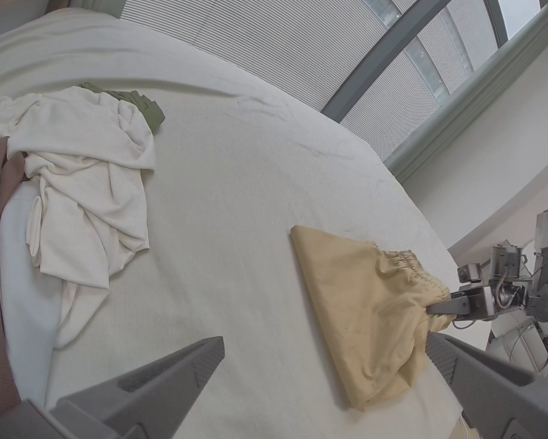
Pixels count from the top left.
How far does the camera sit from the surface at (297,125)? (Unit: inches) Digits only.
29.1
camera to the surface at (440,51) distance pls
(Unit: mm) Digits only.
989
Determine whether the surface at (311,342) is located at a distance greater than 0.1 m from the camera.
yes
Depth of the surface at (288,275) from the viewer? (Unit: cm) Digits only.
28.0
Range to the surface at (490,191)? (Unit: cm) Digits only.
123.2
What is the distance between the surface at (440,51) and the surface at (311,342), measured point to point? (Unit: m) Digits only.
1.887
